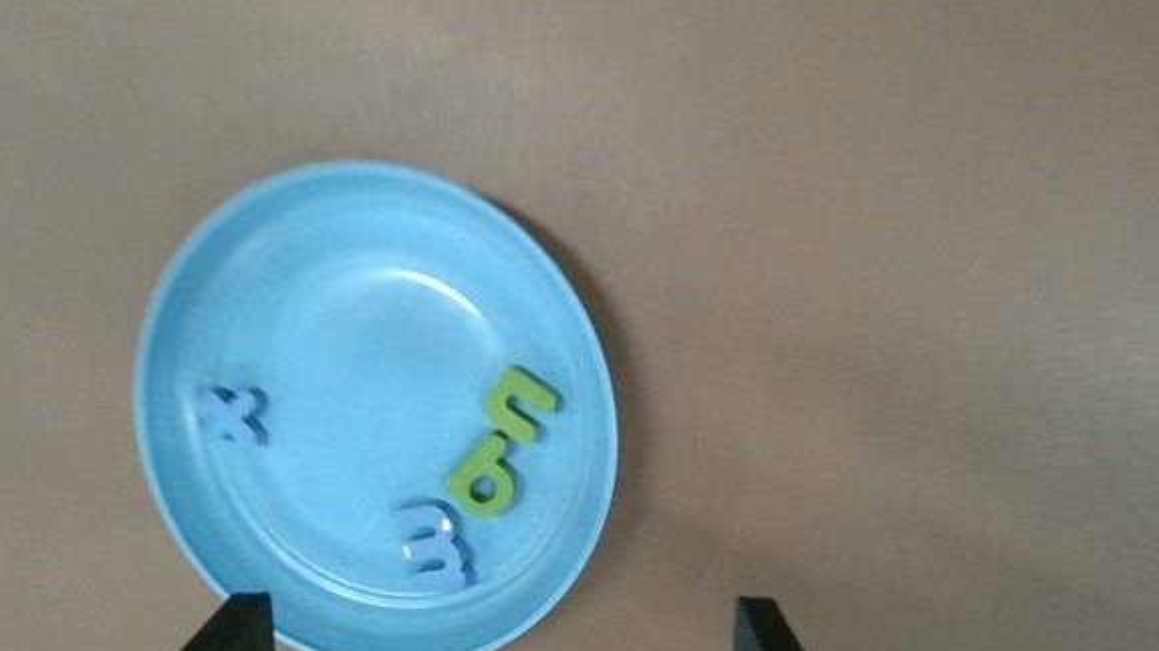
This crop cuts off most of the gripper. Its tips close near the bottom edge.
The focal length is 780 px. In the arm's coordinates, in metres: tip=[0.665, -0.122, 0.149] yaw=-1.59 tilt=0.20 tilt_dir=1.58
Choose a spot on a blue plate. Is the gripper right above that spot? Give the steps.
Blue plate: pixel (347, 317)
Going straight down, the gripper lands at: (593, 483)
Gap right in the picture ≈ -0.102 m
Gap up in the picture ≈ 0.060 m
Picture right, in the arm's axes = (cos(yaw), sin(yaw)) = (cos(-1.59), sin(-1.59)) = (-0.019, -1.000)
Picture up, in the arm's axes = (-sin(yaw), cos(yaw)) = (1.000, -0.019)
Move = gap right * picture right + gap up * picture up = -0.102 * (-0.019, -1.000) + 0.060 * (1.000, -0.019) = (0.062, 0.101) m
Target = tip + move = (0.665, -0.122) + (0.062, 0.101) = (0.727, -0.021) m
Distance to move = sqrt(0.062^2 + 0.101^2) = 0.119 m
Lined up (within 0.02 m)? 0.119 >= 0.02, so no
